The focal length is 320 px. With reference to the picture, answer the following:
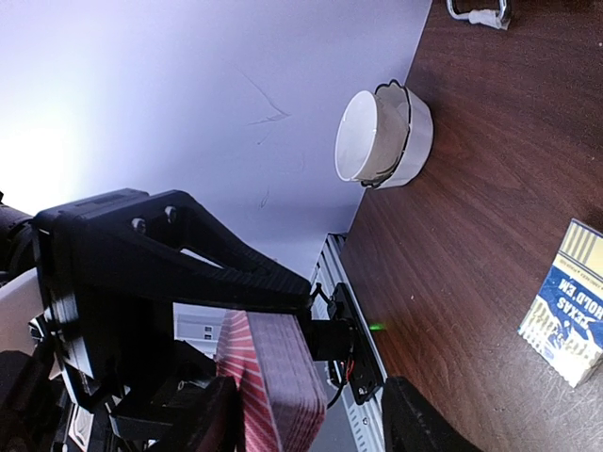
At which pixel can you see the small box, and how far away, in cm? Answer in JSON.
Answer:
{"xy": [570, 301], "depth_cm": 15.1}

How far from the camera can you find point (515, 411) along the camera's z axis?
0.18 m

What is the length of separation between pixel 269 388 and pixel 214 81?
1.496 feet

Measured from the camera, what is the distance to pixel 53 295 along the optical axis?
93mm

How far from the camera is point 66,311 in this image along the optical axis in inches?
3.63

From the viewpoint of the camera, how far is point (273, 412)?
65mm

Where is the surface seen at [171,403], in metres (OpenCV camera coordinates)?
(-0.064, 0.086, 0.128)

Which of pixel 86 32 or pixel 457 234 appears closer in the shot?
pixel 457 234

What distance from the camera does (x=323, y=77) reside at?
1.471ft

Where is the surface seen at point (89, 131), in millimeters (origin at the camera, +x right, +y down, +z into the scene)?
(-356, -152, 428)

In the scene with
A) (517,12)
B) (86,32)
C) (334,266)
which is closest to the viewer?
(517,12)

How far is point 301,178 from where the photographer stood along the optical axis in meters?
0.55

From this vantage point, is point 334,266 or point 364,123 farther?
point 334,266

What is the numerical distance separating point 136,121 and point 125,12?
173 mm

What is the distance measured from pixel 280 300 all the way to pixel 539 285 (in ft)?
0.68

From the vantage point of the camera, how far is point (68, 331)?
0.10 m

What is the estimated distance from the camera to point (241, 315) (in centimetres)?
10.2

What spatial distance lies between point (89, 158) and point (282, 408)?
21.92 inches
